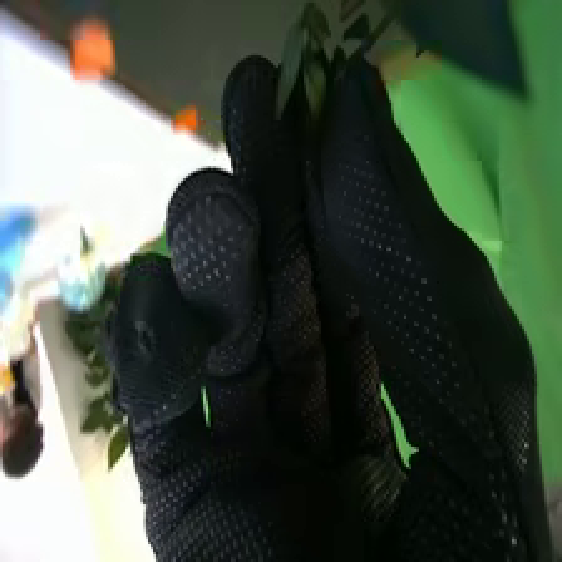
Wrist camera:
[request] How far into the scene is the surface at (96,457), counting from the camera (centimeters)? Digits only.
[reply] 271.3
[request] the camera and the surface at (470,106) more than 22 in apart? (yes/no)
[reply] Yes.
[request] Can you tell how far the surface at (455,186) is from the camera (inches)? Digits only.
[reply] 45.7
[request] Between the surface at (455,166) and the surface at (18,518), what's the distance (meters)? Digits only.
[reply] 3.672
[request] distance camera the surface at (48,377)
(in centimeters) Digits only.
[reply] 248.7
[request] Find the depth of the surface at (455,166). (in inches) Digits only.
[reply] 45.3
